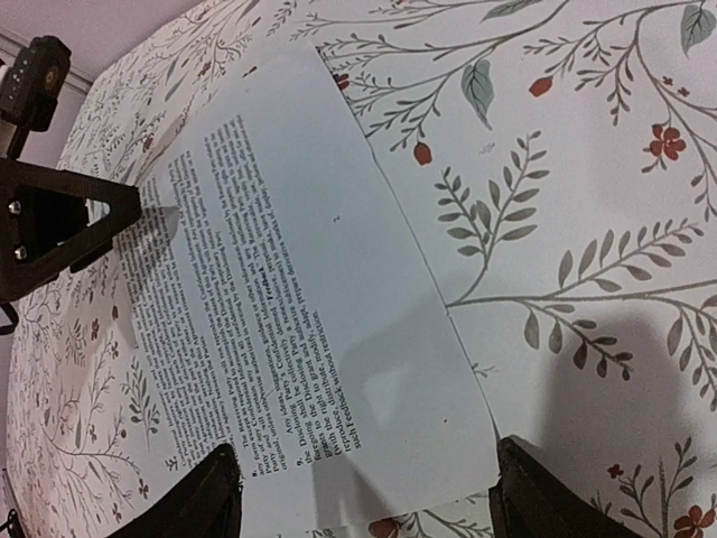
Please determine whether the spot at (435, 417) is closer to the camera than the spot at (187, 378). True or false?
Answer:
True.
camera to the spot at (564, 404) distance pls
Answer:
0.090 m.
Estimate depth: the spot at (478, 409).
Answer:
0.102 m.
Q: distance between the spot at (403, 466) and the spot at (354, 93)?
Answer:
0.147 m.
